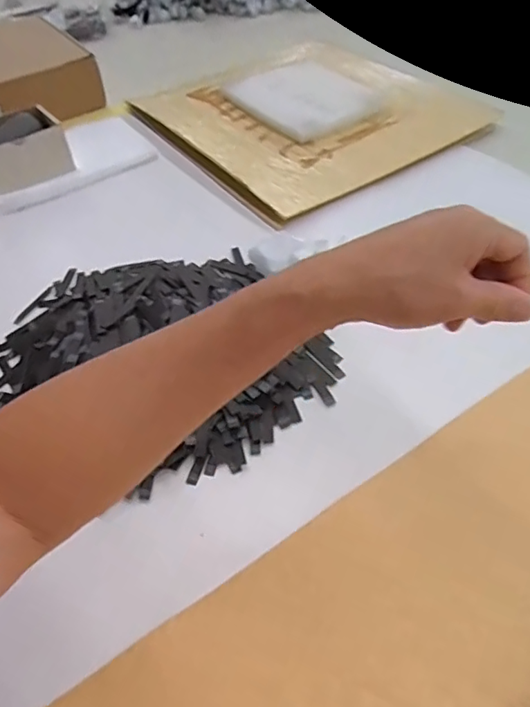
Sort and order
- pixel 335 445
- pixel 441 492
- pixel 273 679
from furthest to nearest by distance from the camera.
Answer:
pixel 335 445 → pixel 441 492 → pixel 273 679

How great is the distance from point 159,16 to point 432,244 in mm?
1142

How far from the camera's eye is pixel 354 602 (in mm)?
382

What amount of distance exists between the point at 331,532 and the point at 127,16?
3.847 feet

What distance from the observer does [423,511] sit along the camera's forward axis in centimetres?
41.6

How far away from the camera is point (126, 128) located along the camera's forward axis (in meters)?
0.808

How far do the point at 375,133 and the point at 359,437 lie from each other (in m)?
0.490

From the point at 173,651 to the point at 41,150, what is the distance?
25.14 inches

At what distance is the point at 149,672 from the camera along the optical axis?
36.0 centimetres

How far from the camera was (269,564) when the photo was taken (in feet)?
1.320

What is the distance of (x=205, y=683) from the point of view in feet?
1.168

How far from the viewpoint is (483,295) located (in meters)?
0.294

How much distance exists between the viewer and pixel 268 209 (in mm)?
677

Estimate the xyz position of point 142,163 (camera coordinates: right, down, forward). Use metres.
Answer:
(-0.176, -0.272, 0.787)

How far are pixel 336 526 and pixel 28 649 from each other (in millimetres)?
231

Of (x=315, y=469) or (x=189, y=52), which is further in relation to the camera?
(x=189, y=52)

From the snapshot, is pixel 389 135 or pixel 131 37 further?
pixel 131 37

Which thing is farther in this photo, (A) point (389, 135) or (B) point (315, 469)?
(A) point (389, 135)

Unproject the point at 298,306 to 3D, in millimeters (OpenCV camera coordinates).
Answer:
(17, -25, 285)

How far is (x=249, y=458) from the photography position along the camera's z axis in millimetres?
463

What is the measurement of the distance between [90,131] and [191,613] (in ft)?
2.241

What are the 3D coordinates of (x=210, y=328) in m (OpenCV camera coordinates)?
(-0.029, -0.013, 0.291)

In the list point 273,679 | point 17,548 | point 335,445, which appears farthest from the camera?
point 335,445
